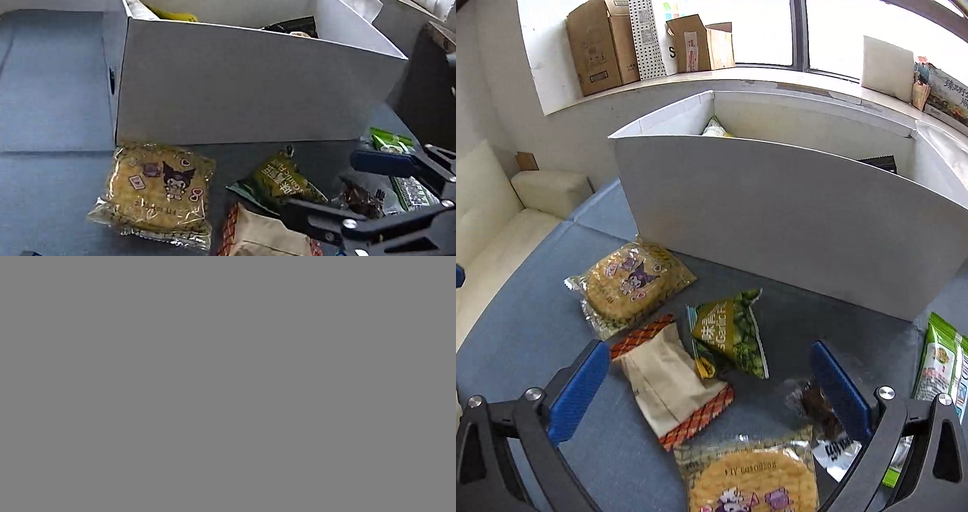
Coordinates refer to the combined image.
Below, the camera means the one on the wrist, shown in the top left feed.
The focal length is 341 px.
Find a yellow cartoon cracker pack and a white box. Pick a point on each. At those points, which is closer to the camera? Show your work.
Yellow cartoon cracker pack: pixel (157, 196), depth ≈ 24.3 cm
White box: pixel (253, 82), depth ≈ 27.2 cm
Depths: 24.3 < 27.2
Closer: yellow cartoon cracker pack
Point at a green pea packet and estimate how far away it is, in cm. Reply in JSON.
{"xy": [276, 185], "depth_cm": 26.1}
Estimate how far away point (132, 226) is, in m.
0.226
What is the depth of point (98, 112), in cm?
31.5
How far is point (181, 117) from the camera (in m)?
0.282
